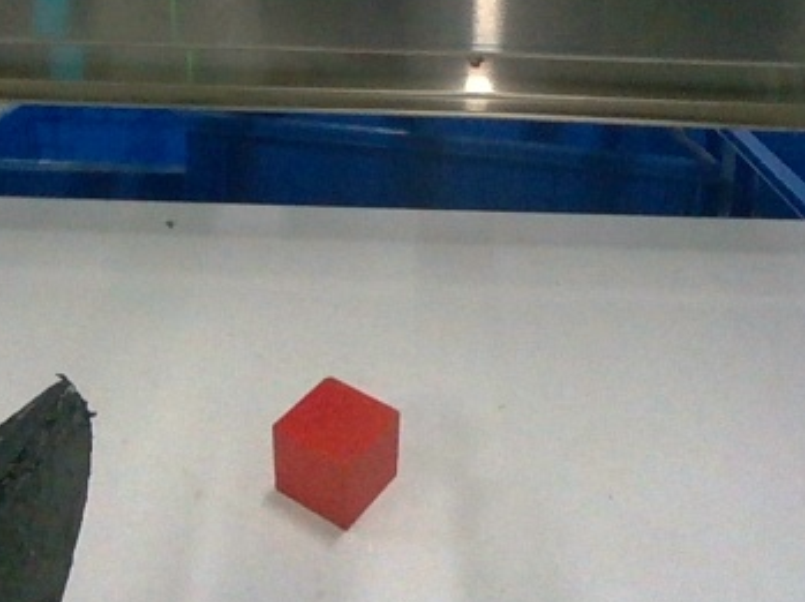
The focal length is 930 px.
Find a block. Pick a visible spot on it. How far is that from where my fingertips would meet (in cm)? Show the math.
Where the fingertips would meet: at (474, 422), depth ≈ 10.1 cm
Block: at (335, 450), depth ≈ 33.4 cm
Forward = object depth − fingertip depth = 33.4 − 10.1 = 23.3 cm
Right of the fingertips ≈ -2.9 cm
Down from the fingertips ≈ 6.3 cm
Straight-line distance = √(forward² + right² + down²) = √(23.3² + (-2.9)² + 6.3²) = 24.3 cm
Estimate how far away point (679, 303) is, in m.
0.479
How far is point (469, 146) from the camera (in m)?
0.810
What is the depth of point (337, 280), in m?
0.486
